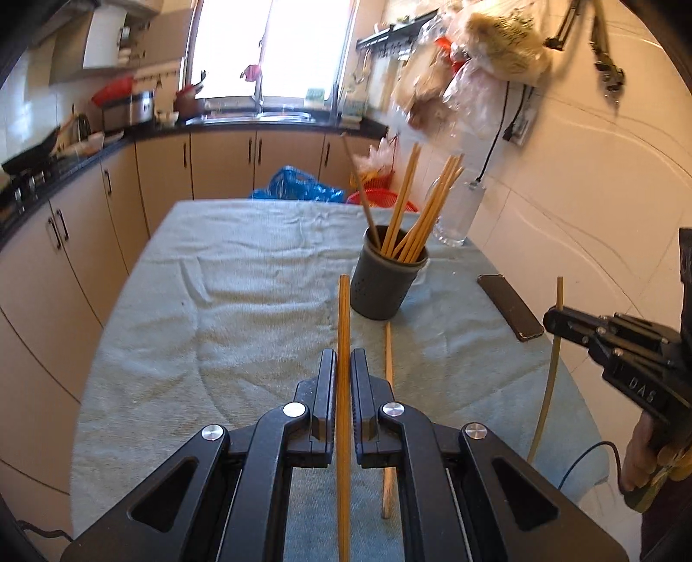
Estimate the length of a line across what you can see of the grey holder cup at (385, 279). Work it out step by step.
Physical size ~ 6.9 cm
Endpoints: (355, 269), (409, 287)
Apparent size = sqrt((409 - 355)**2 + (287 - 269)**2) = 57 px
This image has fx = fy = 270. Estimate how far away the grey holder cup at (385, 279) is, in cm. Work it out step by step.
Depth = focal length * physical size / apparent size = 270 * 6.9 / 57 = 32.7 cm
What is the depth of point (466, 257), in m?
0.540
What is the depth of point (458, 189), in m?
0.500
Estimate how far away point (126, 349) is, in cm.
22.7
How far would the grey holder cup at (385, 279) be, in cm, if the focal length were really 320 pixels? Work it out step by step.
Depth = focal length * physical size / apparent size = 320 * 6.9 / 57 = 38.7 cm
